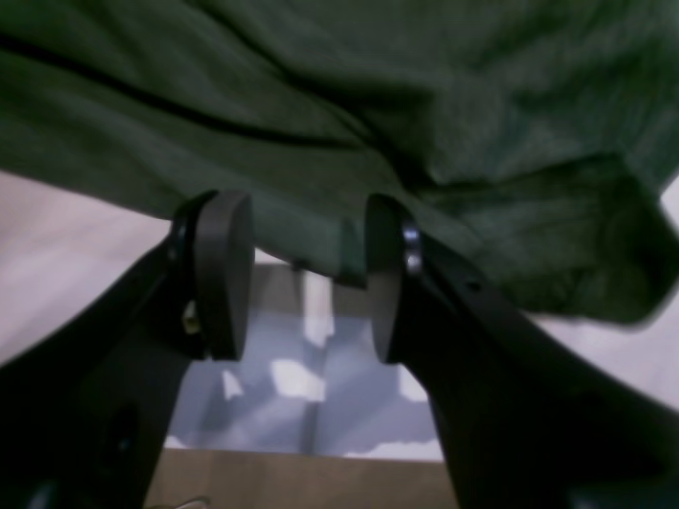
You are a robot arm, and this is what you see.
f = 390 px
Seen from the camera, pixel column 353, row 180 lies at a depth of 16.2 cm.
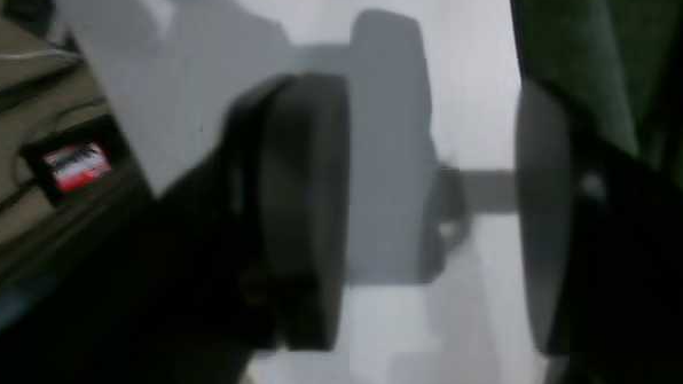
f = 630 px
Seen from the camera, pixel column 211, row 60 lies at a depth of 15.5 cm.
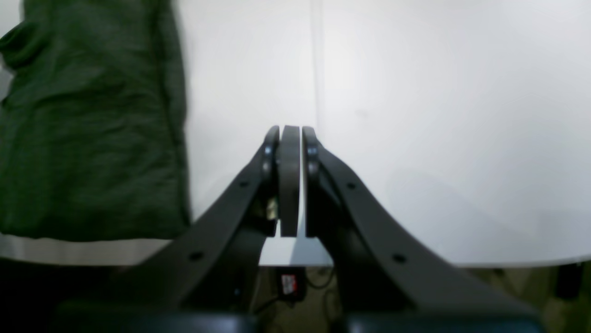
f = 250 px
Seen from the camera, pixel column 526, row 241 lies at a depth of 18.7 cm.
